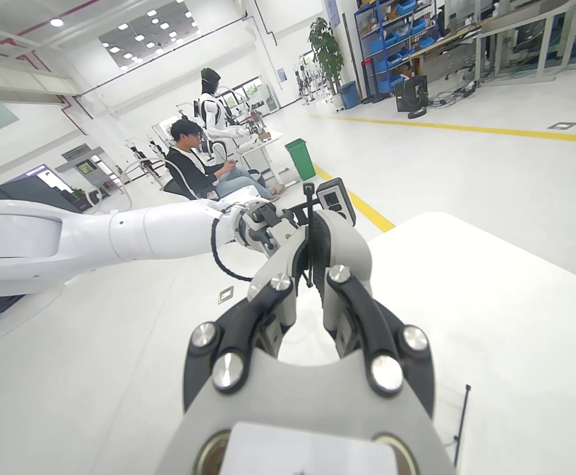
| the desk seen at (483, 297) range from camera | 31.1 centimetres |
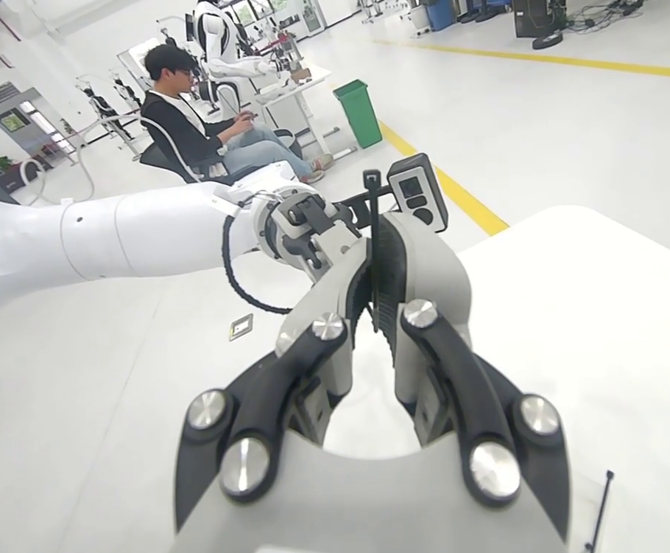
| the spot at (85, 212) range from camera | 34.8 centimetres |
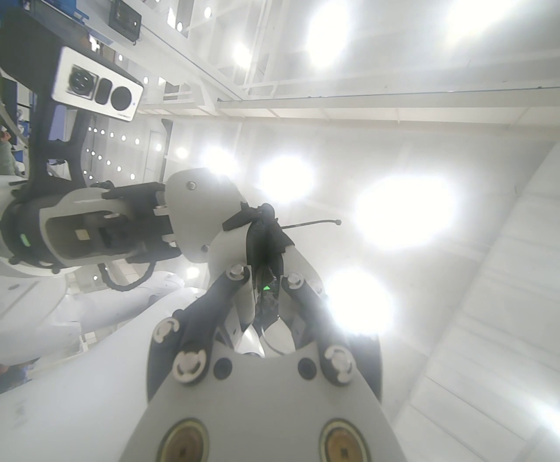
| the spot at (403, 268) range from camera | 207.9 centimetres |
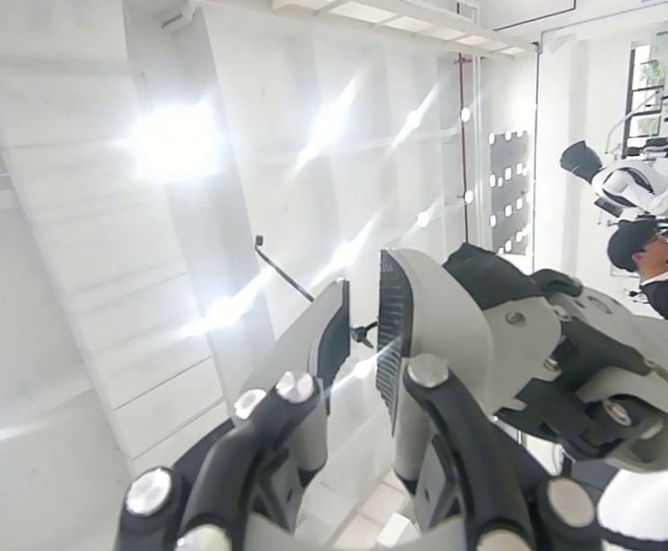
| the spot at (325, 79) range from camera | 442.9 centimetres |
